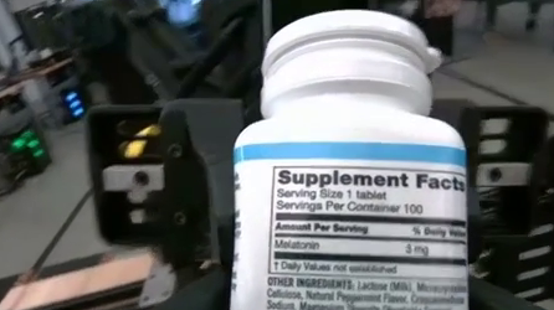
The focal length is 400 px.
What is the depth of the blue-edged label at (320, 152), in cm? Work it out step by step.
Physical span ≈ 4.8 cm
Edges: (234, 151), (465, 155)
Span in the image = √((465 − 234)² + (155 − 151)²) = 231 px
Distance = focal length × physical span / span in the image = 400 × 4.8 / 231 = 8.3 cm
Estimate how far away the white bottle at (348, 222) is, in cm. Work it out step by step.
Physical span ≈ 4.6 cm
Edges: (236, 222), (465, 222)
Span in the image = 465 − 236 = 229 px
Distance = focal length × physical span / span in the image = 400 × 4.6 / 229 = 8.0 cm
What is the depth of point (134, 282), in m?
0.66
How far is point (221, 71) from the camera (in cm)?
23.4
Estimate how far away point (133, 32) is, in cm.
33.3
